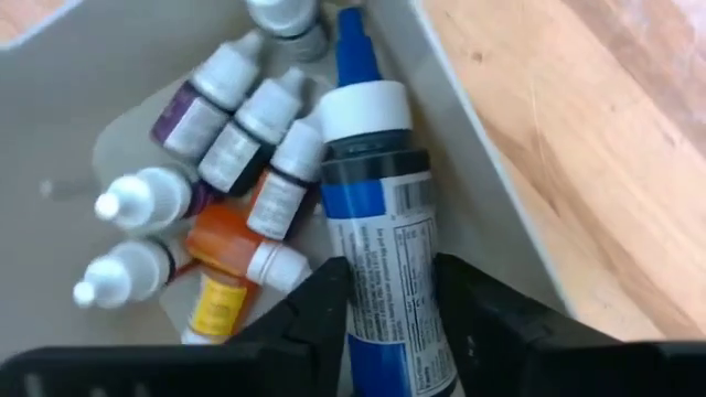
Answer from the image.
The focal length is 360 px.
**Someone behind the camera is looking at the white-capped dropper bottle near (234,163). Which way should they turn their head to see the blue-tipped bottle near (376,171), left or right?**
right

**After turning the image a quarter turn clockwise, would the white-capped dropper bottle near (234,163) sit below or above the blue-tipped bottle near (376,171)?**
above

**If the photo is cropped starting at the upper edge, would the small orange bottle near (232,248) be removed before the blue-tipped bottle near (376,171)?**
no

